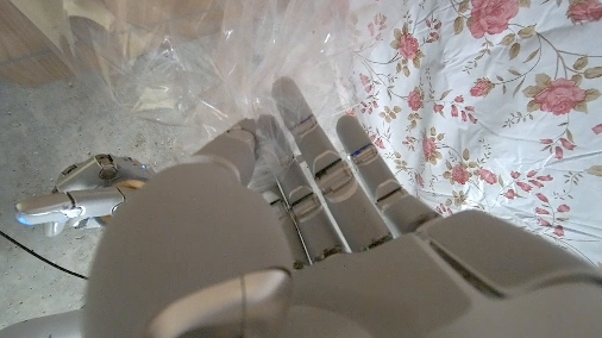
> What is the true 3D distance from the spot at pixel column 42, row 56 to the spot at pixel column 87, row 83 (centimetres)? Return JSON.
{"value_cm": 22.0}
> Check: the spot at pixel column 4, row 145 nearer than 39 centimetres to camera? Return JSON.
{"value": false}
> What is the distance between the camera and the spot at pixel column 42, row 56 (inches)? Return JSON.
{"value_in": 18.5}
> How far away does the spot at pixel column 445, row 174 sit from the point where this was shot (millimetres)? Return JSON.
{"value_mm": 723}
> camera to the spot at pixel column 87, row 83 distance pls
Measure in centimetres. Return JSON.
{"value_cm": 67.4}
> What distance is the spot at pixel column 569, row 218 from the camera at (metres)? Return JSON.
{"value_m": 0.534}
